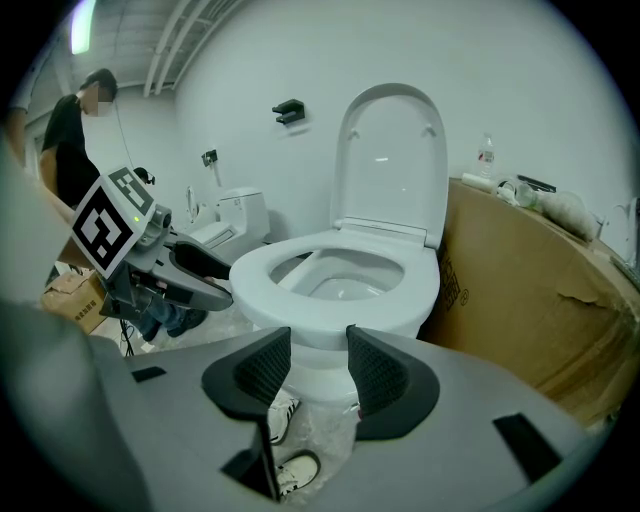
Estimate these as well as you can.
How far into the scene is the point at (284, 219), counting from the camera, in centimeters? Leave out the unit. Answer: 116.5
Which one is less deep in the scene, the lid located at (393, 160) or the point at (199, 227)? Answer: lid located at (393, 160)
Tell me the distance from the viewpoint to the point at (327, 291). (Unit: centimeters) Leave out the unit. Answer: 52.1
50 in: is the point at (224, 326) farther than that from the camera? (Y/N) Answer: N
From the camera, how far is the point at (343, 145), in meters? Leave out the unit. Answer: 0.474
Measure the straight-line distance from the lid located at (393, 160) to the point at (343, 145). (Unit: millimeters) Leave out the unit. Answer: 188
